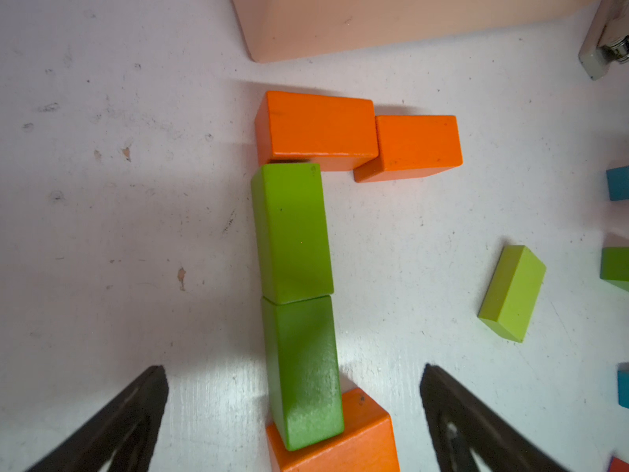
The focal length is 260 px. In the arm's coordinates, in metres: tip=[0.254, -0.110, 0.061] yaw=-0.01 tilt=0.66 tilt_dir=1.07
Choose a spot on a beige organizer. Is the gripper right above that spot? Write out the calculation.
Beige organizer: pixel (288, 28)
Spot straight below the gripper: (272, 358)
Offset right in the picture: about 0.005 m
Offset up in the picture: about 0.143 m
Picture right, in the arm's axes = (cos(yaw), sin(yaw)) = (cos(-0.01), sin(-0.01)) = (1.000, -0.010)
Picture up, in the arm's axes = (-sin(yaw), cos(yaw)) = (0.010, 1.000)
Move = offset right * picture right + offset up * picture up = 0.005 * (1.000, -0.010) + 0.143 * (0.010, 1.000) = (0.006, 0.143) m
Goal = tip + move = (0.254, -0.110) + (0.006, 0.143) = (0.260, 0.033) m
Distance to move = sqrt(0.006^2 + 0.143^2) = 0.143 m
Lined up (within 0.02 m)? 0.143 >= 0.02, so no
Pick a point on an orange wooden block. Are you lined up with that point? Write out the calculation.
Orange wooden block: pixel (419, 141)
Spot straight below the gripper: (272, 358)
Offset right in the picture: about 0.082 m
Offset up in the picture: about 0.102 m
Picture right, in the arm's axes = (cos(yaw), sin(yaw)) = (cos(-0.01), sin(-0.01)) = (1.000, -0.010)
Picture up, in the arm's axes = (-sin(yaw), cos(yaw)) = (0.010, 1.000)
Move = offset right * picture right + offset up * picture up = 0.082 * (1.000, -0.010) + 0.102 * (0.010, 1.000) = (0.083, 0.101) m
Goal = tip + move = (0.254, -0.110) + (0.083, 0.101) = (0.337, -0.009) m
Distance to move = sqrt(0.083^2 + 0.101^2) = 0.131 m
Lined up (within 0.02 m)? 0.131 >= 0.02, so no
